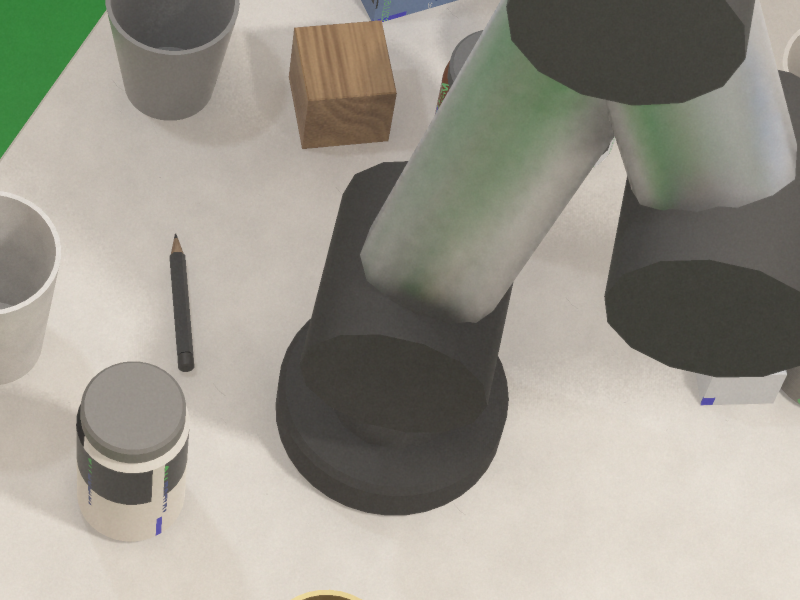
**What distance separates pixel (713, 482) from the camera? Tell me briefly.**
Around 5.3 ft.

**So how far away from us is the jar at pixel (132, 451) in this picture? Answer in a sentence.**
It's 4.8 ft away.

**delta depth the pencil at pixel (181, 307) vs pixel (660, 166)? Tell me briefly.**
Around 1.3 ft deeper.

